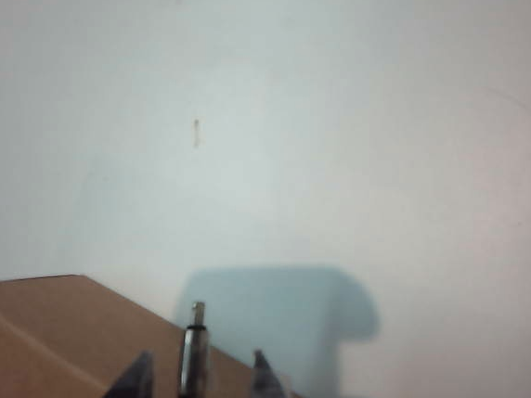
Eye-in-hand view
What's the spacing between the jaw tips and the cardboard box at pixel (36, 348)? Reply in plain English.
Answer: Right now, the cardboard box is 0.072m from the gripper tips.
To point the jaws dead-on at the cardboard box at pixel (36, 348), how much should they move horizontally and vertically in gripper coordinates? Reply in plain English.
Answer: The sideways and vertical offset from the gripper's axis to the cardboard box at pixel (36, 348) is 0.058m left and 0.030m down.
